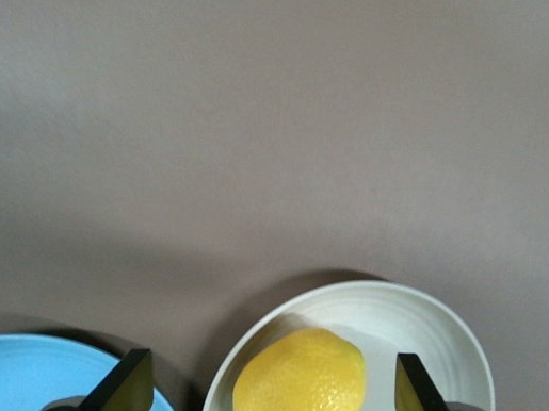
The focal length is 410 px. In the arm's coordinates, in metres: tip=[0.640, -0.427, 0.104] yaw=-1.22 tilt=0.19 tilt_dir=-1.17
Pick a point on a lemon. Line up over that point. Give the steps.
Lemon: pixel (300, 391)
Where the gripper would land: (253, 299)
Error right in the picture ≈ 0.018 m
Error up in the picture ≈ -0.032 m
Picture right, in the arm's axes = (cos(yaw), sin(yaw)) = (cos(-1.22), sin(-1.22)) = (0.344, -0.939)
Picture up, in the arm's axes = (-sin(yaw), cos(yaw)) = (0.939, 0.344)
Move = error right × picture right + error up × picture up = 0.018 × (0.344, -0.939) + (-0.032) × (0.939, 0.344) = (-0.024, -0.028) m
Target = tip + move = (0.640, -0.427) + (-0.024, -0.028) = (0.616, -0.455) m
Distance to move = √((-0.024)² + (-0.028)²) = 0.037 m
Lined up to begin with (within 0.02 m)? 0.037 ≥ 0.02, so no
